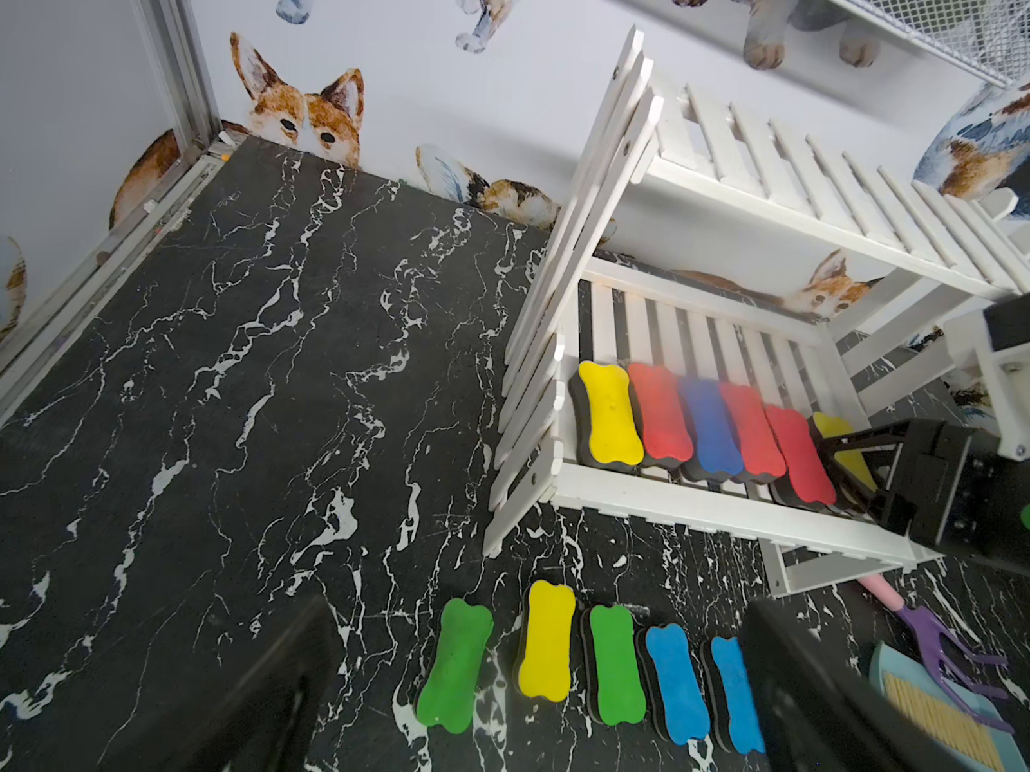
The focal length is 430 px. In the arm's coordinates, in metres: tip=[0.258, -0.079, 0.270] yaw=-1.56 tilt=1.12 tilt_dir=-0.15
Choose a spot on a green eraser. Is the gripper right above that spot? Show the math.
Green eraser: at (447, 695)
Spot straight below the gripper: (417, 684)
Gap right in the image ~ 0.018 m
Gap up in the image ~ -0.006 m
Image right, in the arm's axes = (cos(yaw), sin(yaw)) = (cos(-1.56), sin(-1.56)) = (0.011, -1.000)
Image up, in the arm's axes = (-sin(yaw), cos(yaw)) = (1.000, 0.011)
Move = gap right * image right + gap up * image up = 0.018 * (0.011, -1.000) + (-0.006) * (1.000, 0.011) = (-0.006, -0.018) m
New position = tip + move = (0.258, -0.079) + (-0.006, -0.018) = (0.252, -0.097) m
Distance to move = sqrt((-0.006)**2 + (-0.018)**2) = 0.019 m
Lined up (within 0.02 m)? 0.019 < 0.02, so yes
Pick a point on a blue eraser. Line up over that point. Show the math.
Blue eraser: at (714, 464)
Spot straight below the gripper: (417, 684)
Gap right in the image ~ 0.156 m
Gap up in the image ~ 0.107 m
Image right, in the arm's axes = (cos(yaw), sin(yaw)) = (cos(-1.56), sin(-1.56)) = (0.011, -1.000)
Image up, in the arm's axes = (-sin(yaw), cos(yaw)) = (1.000, 0.011)
Move = gap right * image right + gap up * image up = 0.156 * (0.011, -1.000) + 0.107 * (1.000, 0.011) = (0.109, -0.155) m
New position = tip + move = (0.258, -0.079) + (0.109, -0.155) = (0.367, -0.234) m
Distance to move = sqrt(0.109**2 + (-0.155)**2) = 0.189 m
Lined up before moving (within 0.02 m)? 0.189 >= 0.02, so no
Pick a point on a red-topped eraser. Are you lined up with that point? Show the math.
Red-topped eraser: at (756, 443)
Spot straight below the gripper: (417, 684)
Gap right in the image ~ 0.196 m
Gap up in the image ~ 0.128 m
Image right, in the arm's axes = (cos(yaw), sin(yaw)) = (cos(-1.56), sin(-1.56)) = (0.011, -1.000)
Image up, in the arm's axes = (-sin(yaw), cos(yaw)) = (1.000, 0.011)
Move = gap right * image right + gap up * image up = 0.196 * (0.011, -1.000) + 0.128 * (1.000, 0.011) = (0.130, -0.195) m
New position = tip + move = (0.258, -0.079) + (0.130, -0.195) = (0.388, -0.274) m
Distance to move = sqrt(0.130**2 + (-0.195)**2) = 0.234 m
Lined up (within 0.02 m)? 0.234 >= 0.02, so no
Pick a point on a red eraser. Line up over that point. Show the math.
Red eraser: at (808, 486)
Spot straight below the gripper: (417, 684)
Gap right in the image ~ 0.231 m
Gap up in the image ~ 0.103 m
Image right, in the arm's axes = (cos(yaw), sin(yaw)) = (cos(-1.56), sin(-1.56)) = (0.011, -1.000)
Image up, in the arm's axes = (-sin(yaw), cos(yaw)) = (1.000, 0.011)
Move = gap right * image right + gap up * image up = 0.231 * (0.011, -1.000) + 0.103 * (1.000, 0.011) = (0.106, -0.230) m
New position = tip + move = (0.258, -0.079) + (0.106, -0.230) = (0.364, -0.309) m
Distance to move = sqrt(0.106**2 + (-0.230)**2) = 0.253 m
Lined up before moving (within 0.02 m)? 0.253 >= 0.02, so no
